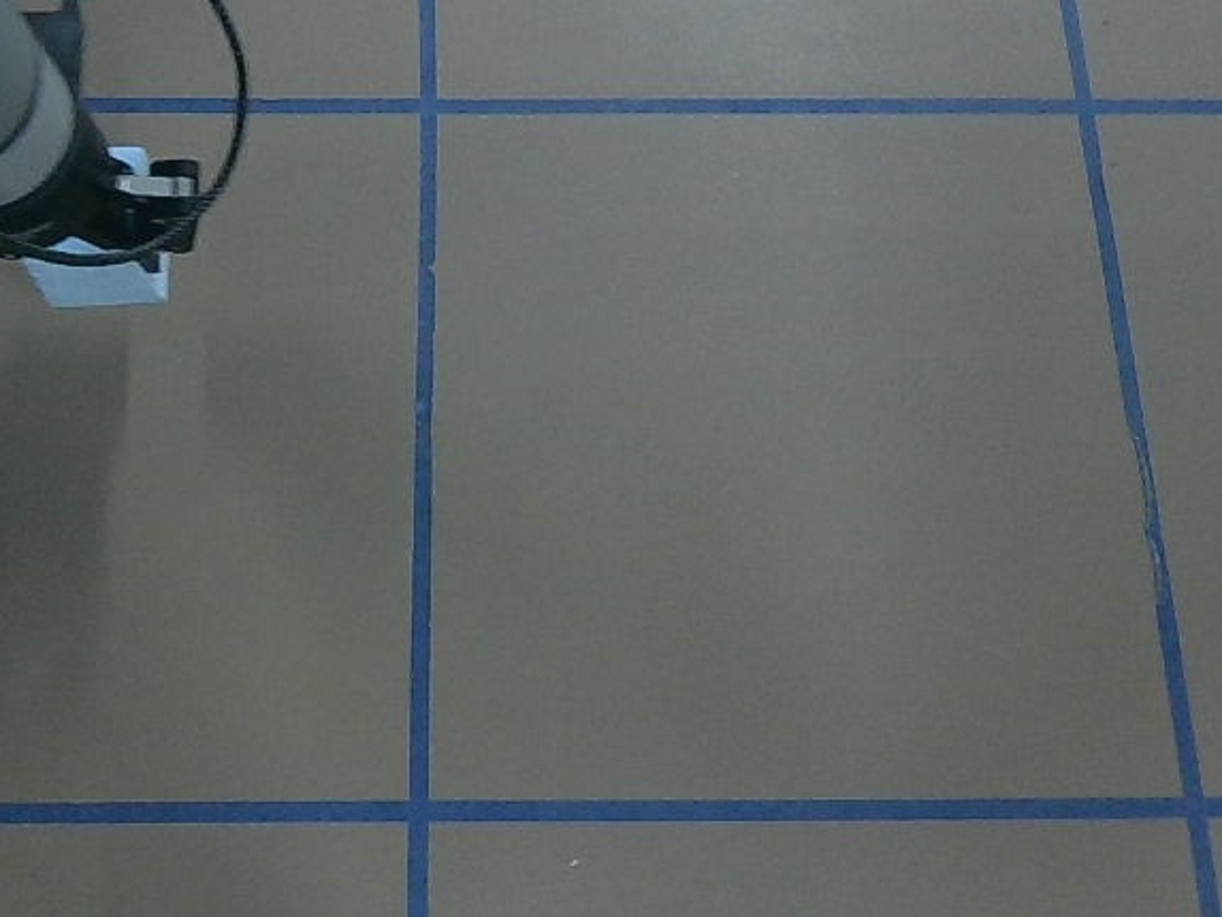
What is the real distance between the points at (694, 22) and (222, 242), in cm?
32.0
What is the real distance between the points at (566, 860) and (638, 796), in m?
0.049
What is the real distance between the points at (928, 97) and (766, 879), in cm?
45.9
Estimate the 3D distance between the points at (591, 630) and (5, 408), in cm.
34.4
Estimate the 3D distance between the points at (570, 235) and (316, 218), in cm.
14.8
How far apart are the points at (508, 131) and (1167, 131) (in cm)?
39.6
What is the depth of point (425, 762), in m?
0.767
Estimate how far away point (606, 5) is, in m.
0.927
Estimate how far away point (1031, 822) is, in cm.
76.0
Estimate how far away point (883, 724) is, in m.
0.778
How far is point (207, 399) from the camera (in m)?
0.835
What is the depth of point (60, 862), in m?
0.746
